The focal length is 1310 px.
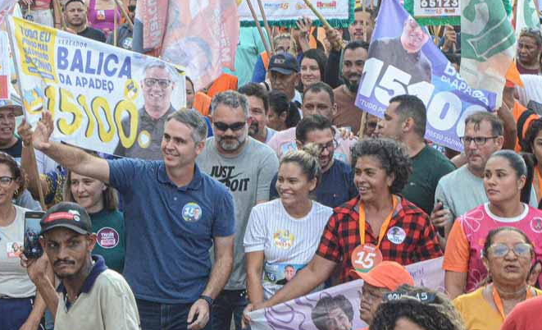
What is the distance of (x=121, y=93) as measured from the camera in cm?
765

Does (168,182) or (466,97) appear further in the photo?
(466,97)

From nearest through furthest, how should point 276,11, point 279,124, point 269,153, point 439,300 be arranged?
1. point 439,300
2. point 269,153
3. point 279,124
4. point 276,11

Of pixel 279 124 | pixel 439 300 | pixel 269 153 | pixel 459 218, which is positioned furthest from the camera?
pixel 279 124

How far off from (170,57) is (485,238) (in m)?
3.41

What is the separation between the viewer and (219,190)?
7.13 meters

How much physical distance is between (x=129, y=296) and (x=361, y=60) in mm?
4813

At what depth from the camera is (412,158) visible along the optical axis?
785 centimetres

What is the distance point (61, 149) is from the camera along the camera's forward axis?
6.60 metres

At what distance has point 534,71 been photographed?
34.6ft

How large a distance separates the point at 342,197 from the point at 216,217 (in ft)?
3.52

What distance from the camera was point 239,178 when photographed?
791 cm

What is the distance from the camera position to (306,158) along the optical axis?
719 cm

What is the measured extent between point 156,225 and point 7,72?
58.0 inches

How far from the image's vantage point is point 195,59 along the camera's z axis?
29.3 feet

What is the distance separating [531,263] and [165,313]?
2.06m

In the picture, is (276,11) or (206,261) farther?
(276,11)

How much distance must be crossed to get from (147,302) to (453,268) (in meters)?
1.67

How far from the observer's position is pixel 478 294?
5.88 m

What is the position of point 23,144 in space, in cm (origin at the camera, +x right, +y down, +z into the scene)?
(-157, -13, 832)

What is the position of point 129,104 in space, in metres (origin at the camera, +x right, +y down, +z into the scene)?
(-0.82, -0.35, 7.66)

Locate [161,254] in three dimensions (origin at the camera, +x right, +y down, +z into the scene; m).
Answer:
(-0.58, 0.48, 7.02)

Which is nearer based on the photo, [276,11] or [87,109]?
[87,109]
